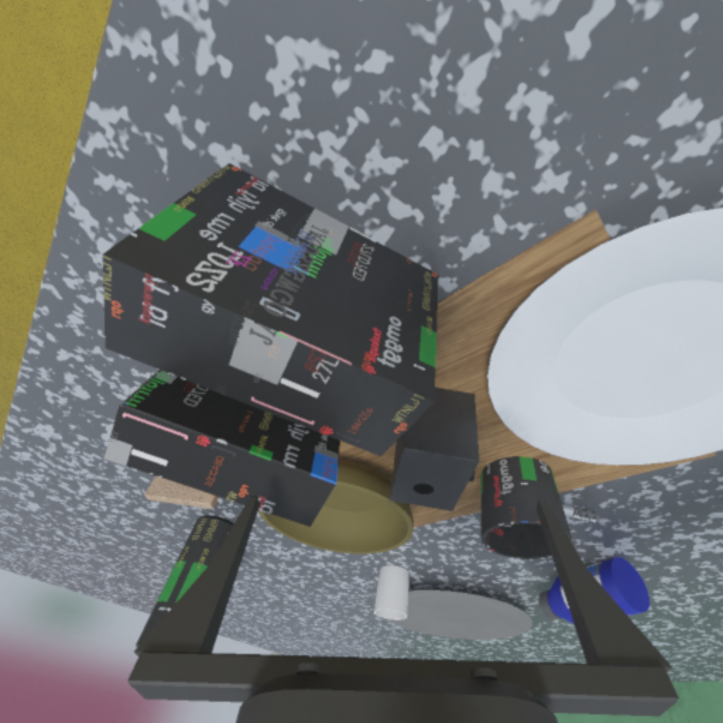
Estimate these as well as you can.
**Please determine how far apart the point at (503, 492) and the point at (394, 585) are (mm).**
~279 millimetres

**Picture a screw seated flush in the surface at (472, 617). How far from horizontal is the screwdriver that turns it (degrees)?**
~89 degrees

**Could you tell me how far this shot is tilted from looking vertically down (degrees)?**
~44 degrees

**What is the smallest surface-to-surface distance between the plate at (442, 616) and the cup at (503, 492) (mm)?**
~234 millimetres

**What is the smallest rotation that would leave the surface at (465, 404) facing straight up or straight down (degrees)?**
~90 degrees

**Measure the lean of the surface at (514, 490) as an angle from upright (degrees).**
~3 degrees

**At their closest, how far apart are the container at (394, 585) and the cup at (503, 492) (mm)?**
~228 millimetres

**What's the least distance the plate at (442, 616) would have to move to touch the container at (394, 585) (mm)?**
~11 millimetres

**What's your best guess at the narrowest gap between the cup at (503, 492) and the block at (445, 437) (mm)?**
~34 millimetres

